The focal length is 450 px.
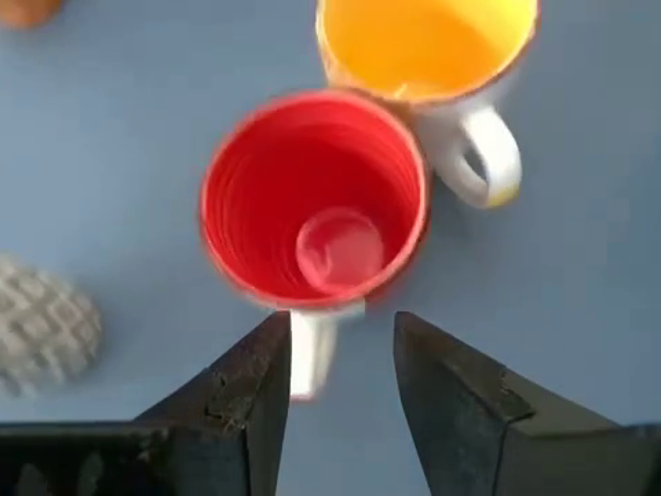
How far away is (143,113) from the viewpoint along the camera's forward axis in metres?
0.309

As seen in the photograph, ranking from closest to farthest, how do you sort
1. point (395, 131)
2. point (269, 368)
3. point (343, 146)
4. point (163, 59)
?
point (269, 368)
point (395, 131)
point (343, 146)
point (163, 59)

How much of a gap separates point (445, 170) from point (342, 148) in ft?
0.202

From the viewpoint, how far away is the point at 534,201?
25.8 cm

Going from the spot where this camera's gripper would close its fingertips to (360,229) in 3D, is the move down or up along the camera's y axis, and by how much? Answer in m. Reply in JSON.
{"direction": "up", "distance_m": 0.030}

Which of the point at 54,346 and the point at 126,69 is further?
the point at 126,69

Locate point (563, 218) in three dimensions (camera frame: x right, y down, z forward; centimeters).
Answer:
(12.9, -1.6, 25.4)

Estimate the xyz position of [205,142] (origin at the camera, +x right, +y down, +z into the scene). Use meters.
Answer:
(-0.084, -0.071, 0.296)

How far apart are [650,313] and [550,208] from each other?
7.2cm

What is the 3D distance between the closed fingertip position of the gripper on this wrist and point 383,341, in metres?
0.148

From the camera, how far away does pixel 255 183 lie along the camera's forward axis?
190 millimetres

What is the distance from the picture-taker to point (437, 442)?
0.264ft

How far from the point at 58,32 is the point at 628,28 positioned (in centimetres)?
40.0

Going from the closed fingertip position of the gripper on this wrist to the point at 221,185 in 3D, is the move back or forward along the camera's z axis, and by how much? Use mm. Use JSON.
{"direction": "forward", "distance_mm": 65}

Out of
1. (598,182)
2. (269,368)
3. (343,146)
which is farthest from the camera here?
(598,182)

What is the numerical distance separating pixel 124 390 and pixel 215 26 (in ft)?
0.842

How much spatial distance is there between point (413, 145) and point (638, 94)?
184 millimetres

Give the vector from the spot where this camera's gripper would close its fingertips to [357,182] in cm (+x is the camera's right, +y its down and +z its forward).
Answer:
(0.9, -5.1, 10.2)

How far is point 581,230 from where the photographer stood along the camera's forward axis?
251 mm

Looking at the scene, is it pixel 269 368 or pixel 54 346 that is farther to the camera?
pixel 54 346

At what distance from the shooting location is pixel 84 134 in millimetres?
313

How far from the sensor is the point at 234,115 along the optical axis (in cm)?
29.8

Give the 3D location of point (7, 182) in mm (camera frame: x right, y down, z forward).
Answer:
(-238, -48, 312)

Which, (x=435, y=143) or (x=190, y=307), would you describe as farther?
(x=190, y=307)

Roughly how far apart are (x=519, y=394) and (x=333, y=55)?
149mm

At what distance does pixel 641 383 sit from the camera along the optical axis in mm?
231

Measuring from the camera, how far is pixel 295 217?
22.6 cm
